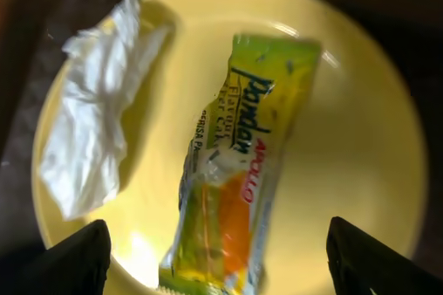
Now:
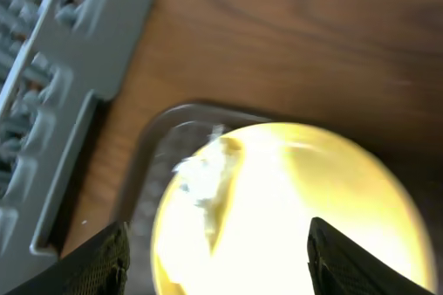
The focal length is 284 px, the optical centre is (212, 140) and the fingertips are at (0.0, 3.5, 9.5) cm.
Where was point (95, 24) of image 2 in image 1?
out of view
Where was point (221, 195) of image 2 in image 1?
[135, 93]
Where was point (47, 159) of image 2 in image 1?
out of view
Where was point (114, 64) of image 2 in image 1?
out of view
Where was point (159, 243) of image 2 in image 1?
[43, 169]
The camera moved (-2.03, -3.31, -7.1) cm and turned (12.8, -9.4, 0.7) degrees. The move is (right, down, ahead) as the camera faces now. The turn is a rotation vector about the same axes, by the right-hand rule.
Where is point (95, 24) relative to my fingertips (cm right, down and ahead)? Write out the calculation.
In image 1: out of view, so can't triangulate
Depth: about 25.1 cm
Right of the camera: about -10.5 cm
Down from the camera: about -10.4 cm
Offset = (right, down, depth) - fingertips = (-10.5, -10.4, 25.1) - (0.0, 3.5, 9.5) = (-10.5, -13.9, 15.6) cm
Between the fingers? no
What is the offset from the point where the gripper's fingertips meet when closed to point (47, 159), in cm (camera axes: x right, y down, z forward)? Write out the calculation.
In image 1: out of view, so can't triangulate
Depth: about 23.1 cm
Right of the camera: about -13.6 cm
Down from the camera: about 1.6 cm
Offset = (right, down, depth) - fingertips = (-13.6, 1.6, 23.1) - (0.0, 3.5, 9.5) = (-13.6, -1.9, 13.6) cm
Between the fingers? no
